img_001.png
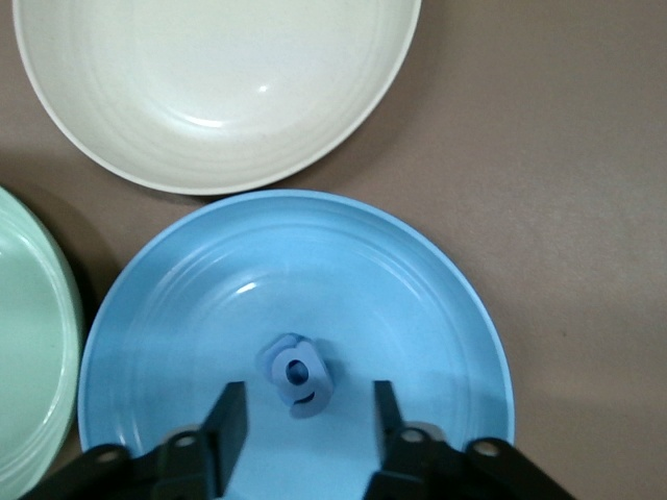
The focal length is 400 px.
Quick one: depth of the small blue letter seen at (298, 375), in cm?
19.1 cm
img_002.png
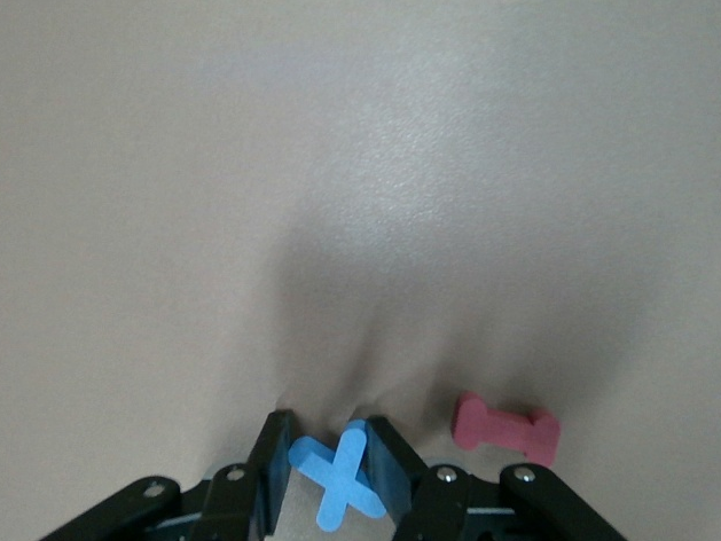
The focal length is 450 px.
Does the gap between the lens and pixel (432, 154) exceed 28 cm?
nope
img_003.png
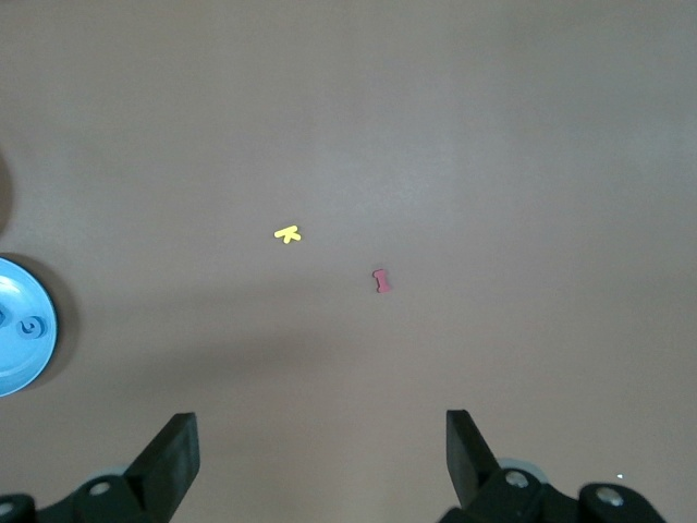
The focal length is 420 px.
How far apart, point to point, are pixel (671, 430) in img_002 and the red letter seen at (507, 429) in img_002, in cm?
5.4 cm
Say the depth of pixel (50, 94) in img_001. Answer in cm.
19.4 cm
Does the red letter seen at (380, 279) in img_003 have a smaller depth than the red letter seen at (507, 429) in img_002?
nope
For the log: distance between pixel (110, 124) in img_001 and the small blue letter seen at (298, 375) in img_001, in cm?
15.8 cm
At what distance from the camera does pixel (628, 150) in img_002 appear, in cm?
14.0 cm
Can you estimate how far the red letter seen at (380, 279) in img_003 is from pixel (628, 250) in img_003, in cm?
37.8 cm
